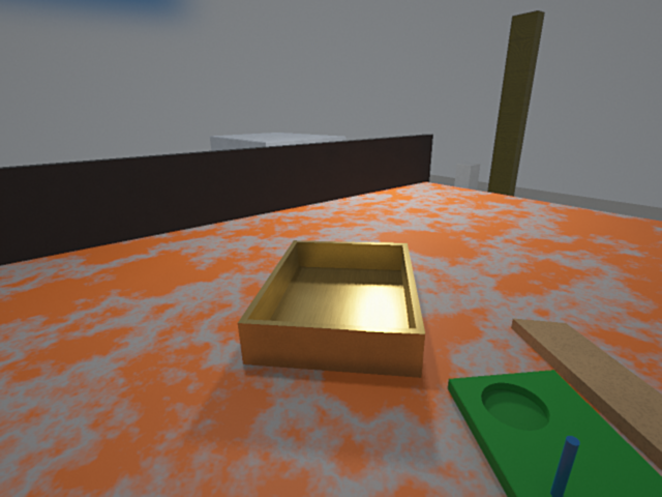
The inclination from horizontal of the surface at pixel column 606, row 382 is 11°.
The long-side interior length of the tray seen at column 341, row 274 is 16.4 cm.
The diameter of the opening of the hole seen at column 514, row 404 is 3.7 cm.
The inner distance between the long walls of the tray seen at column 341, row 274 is 12.0 cm.
